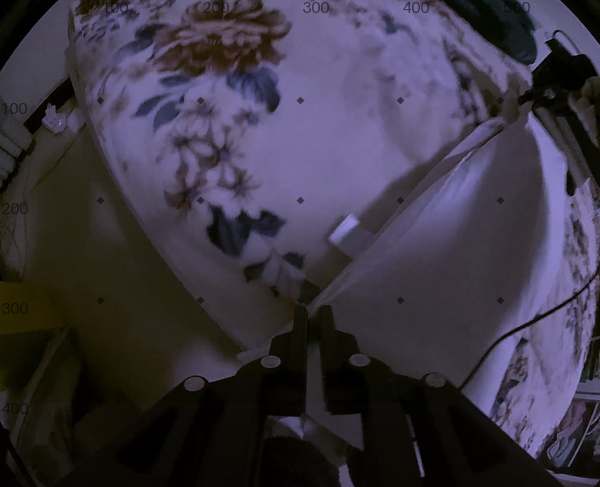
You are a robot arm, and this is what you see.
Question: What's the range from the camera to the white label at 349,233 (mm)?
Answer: The depth is 158 millimetres.

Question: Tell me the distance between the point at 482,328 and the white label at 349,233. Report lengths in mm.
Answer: It comes to 123 millimetres.

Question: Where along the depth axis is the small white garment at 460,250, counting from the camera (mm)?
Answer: Its depth is about 142 millimetres.

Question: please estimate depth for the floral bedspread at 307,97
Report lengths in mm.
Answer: 184 millimetres.

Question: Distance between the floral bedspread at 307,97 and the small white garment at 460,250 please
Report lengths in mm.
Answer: approx 171 millimetres

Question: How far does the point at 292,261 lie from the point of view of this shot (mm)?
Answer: 151 millimetres from the camera.

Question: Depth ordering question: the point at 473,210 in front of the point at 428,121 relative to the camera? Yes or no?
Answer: Yes.

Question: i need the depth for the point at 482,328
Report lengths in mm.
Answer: The depth is 132 millimetres.

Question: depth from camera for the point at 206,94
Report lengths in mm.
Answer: The camera is 169 millimetres from the point at 206,94.

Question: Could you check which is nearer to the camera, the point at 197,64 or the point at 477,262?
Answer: the point at 477,262

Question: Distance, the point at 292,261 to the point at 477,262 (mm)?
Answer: I'd say 134 millimetres.

